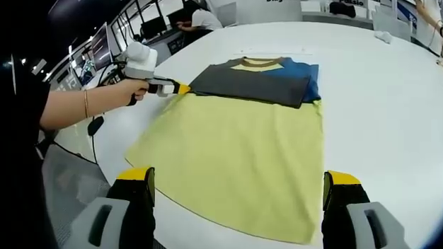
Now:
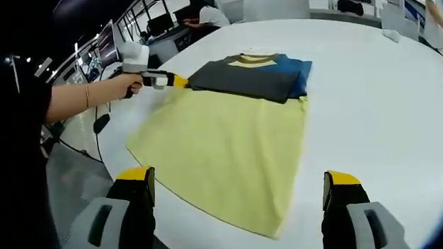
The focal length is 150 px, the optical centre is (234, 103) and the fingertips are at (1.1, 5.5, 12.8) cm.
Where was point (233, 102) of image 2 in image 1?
[243, 107]
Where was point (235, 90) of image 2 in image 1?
[244, 95]
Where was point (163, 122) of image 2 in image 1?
[165, 126]
